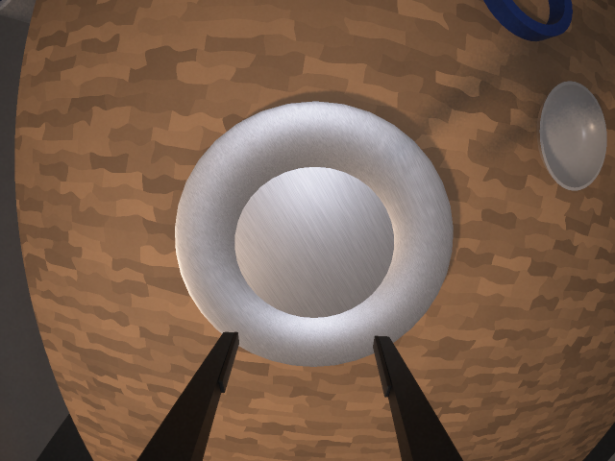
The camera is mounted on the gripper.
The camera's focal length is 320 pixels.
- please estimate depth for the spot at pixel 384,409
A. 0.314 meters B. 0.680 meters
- A. 0.314 meters
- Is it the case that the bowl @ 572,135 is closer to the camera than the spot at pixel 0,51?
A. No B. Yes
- B. Yes
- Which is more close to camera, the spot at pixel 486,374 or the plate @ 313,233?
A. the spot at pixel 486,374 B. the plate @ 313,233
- B. the plate @ 313,233
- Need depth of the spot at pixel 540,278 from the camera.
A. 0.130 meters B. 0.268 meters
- B. 0.268 meters
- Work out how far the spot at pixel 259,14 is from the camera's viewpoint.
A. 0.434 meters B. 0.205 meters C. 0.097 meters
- B. 0.205 meters
